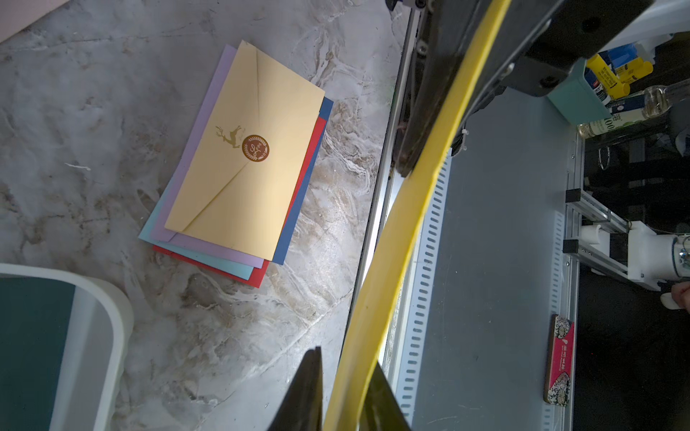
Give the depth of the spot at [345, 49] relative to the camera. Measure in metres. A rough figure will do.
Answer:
around 0.36 m
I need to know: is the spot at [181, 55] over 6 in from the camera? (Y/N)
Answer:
Y
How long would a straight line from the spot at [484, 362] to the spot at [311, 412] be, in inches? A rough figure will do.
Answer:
around 18 in
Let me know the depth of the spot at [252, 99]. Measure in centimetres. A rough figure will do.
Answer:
around 29 cm
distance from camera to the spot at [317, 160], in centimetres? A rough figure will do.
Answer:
around 32 cm
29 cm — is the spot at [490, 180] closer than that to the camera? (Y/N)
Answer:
N
